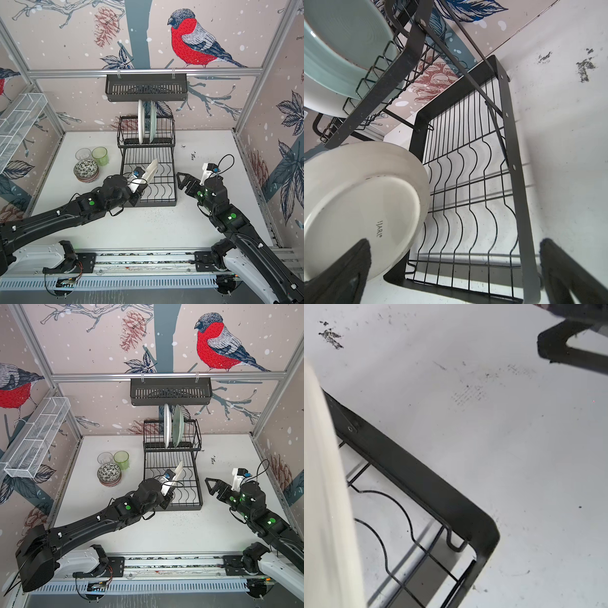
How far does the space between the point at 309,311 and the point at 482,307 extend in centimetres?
27.5

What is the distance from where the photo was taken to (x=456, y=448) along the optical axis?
39.3 cm

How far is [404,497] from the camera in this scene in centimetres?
33.2

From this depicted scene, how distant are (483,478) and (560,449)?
10.0 centimetres

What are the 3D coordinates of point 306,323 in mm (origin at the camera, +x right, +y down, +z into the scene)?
(-220, -190, 450)

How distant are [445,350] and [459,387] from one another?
0.226ft

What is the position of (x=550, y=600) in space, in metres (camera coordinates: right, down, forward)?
(0.072, 0.115, 0.334)

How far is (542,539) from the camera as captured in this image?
0.36m

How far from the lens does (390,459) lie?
0.31 metres

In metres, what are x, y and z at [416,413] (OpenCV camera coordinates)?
(-0.049, -0.048, 0.405)

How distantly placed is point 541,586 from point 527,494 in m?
0.09

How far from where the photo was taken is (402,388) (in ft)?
1.38

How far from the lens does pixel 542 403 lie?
46.6 cm

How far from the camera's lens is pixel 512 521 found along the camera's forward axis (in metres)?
0.36

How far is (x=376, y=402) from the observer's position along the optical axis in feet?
1.31

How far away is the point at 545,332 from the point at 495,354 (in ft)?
0.88

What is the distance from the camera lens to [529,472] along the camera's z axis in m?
0.40
